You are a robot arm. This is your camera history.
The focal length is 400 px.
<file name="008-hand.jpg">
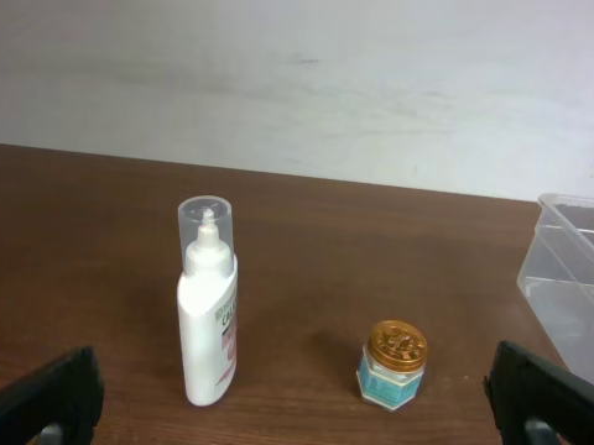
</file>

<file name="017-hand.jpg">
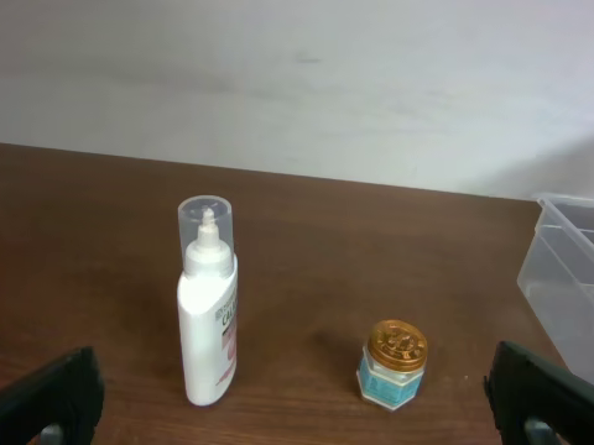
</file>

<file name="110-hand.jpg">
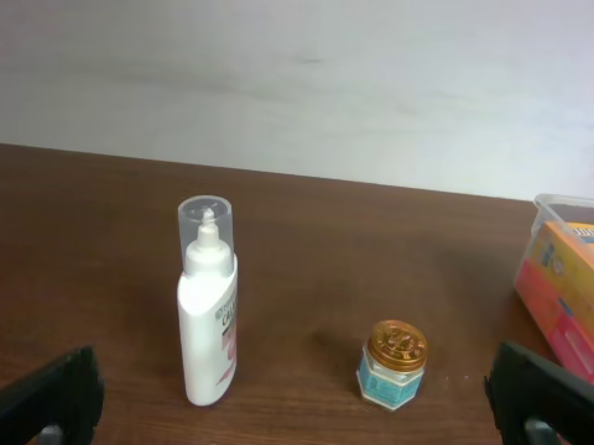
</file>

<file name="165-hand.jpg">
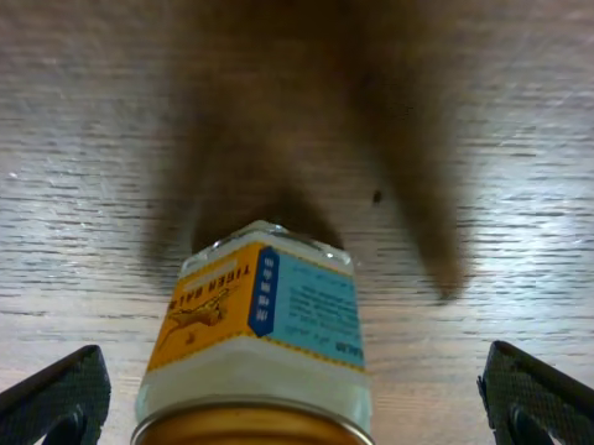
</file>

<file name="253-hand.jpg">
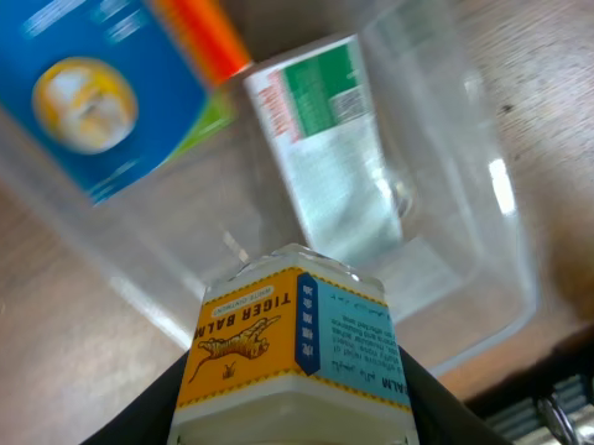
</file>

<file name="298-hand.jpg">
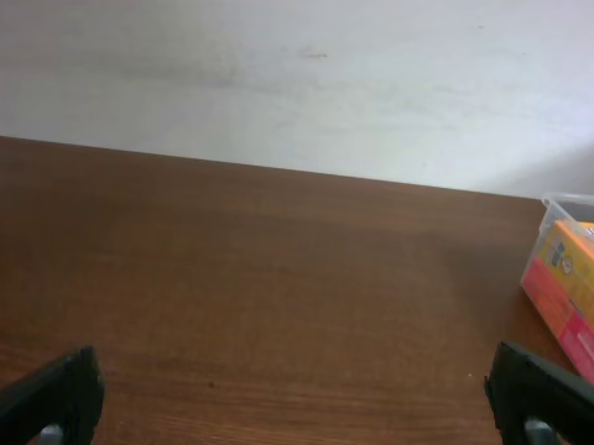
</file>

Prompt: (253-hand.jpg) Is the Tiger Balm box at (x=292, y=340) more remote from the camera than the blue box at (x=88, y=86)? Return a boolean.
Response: False

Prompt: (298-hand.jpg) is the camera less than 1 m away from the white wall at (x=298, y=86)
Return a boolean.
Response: True

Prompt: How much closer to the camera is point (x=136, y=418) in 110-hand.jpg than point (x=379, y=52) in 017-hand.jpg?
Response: 0.282 m.

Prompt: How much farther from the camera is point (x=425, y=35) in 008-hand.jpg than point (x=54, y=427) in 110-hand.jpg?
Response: 0.447 m.

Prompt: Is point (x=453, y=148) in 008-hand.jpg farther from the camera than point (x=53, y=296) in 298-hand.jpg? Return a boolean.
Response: True

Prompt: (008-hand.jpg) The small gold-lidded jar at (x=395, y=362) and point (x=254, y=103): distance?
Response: ~0.441 m.

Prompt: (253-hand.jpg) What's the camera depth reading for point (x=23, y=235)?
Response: ~0.225 m.

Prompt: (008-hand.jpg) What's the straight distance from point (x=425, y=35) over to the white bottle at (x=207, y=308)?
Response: ~0.476 m.

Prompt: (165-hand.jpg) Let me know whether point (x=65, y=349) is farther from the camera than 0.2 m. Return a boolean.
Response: False

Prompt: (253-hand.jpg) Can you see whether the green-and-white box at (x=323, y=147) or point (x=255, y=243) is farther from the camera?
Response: Point (x=255, y=243).

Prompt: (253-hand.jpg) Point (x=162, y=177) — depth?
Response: ~0.223 m.

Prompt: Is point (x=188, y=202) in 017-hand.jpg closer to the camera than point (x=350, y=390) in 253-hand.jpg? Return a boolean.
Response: False

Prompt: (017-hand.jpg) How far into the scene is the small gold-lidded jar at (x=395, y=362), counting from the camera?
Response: ~0.259 m.

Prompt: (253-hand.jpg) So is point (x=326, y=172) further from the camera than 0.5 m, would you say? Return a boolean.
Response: False

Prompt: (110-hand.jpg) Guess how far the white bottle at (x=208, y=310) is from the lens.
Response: ~0.225 m.

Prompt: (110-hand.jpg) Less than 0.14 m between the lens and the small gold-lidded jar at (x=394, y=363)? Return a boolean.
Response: False

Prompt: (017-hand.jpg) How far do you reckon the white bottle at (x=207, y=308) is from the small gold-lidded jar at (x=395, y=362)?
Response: ~0.126 m.

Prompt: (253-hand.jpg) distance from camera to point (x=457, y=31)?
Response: ~0.213 m.

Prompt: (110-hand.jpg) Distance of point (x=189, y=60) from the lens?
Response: ~0.568 m.

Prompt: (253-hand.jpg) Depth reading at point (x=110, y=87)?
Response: ~0.118 m.

